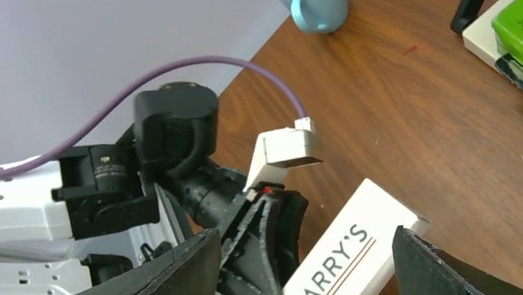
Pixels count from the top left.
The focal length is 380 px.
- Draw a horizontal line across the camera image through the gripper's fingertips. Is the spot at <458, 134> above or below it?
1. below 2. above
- 2
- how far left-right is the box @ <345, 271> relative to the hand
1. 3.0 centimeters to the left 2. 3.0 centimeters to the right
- 2
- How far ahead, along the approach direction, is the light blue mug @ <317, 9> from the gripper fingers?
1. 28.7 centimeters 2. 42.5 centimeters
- 2
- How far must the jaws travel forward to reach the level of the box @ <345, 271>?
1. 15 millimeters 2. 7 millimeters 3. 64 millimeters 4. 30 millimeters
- 3
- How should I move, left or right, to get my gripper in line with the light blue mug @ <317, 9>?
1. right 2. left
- 1
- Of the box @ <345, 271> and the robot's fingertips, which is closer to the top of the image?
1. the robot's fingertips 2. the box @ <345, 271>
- 1
